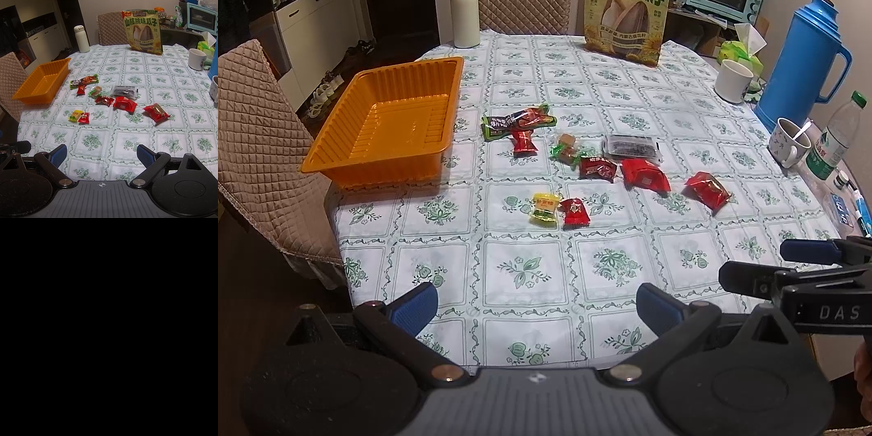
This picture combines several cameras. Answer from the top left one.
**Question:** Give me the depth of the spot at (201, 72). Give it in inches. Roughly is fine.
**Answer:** Looks like 18 in.

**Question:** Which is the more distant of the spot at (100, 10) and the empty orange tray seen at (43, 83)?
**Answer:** I'd go with the spot at (100, 10).

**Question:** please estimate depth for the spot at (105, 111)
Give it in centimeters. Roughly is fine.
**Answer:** 37 cm, roughly.

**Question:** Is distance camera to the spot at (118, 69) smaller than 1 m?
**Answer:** Yes.

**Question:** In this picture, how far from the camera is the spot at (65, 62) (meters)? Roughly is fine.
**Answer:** It's roughly 0.56 m from the lens.

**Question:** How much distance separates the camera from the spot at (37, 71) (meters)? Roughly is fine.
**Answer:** 0.57 m or so.

